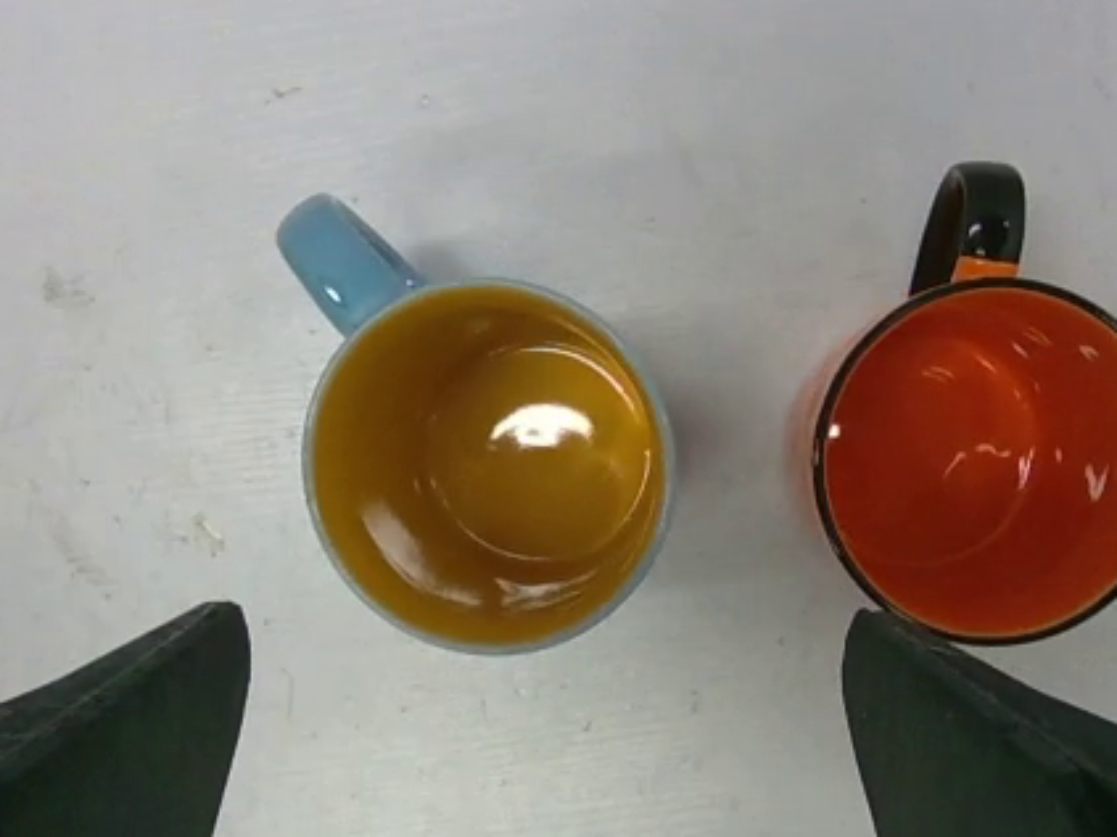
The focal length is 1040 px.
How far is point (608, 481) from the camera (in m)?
0.339
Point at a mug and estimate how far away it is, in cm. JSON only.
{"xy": [484, 444], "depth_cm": 34.1}
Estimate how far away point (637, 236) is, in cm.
33.6
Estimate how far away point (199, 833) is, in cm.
12.9
